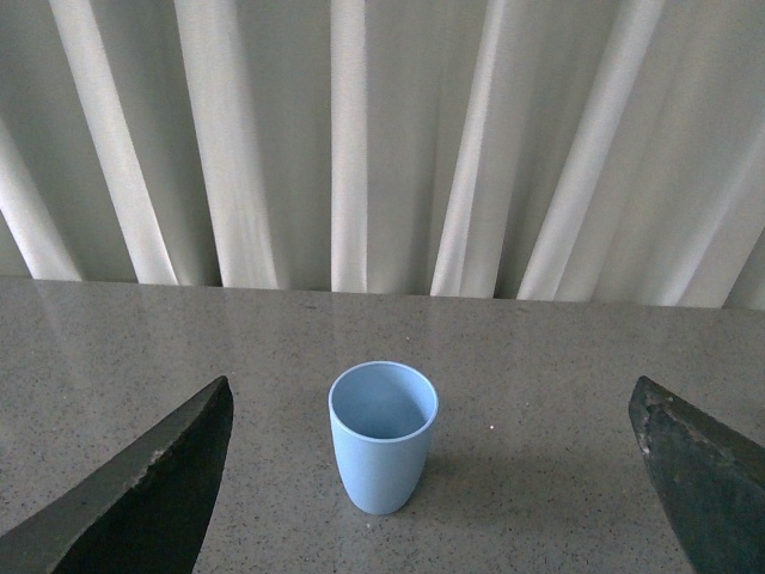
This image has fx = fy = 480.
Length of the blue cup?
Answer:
116 mm
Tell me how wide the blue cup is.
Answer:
66 mm
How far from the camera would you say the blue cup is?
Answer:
385 mm
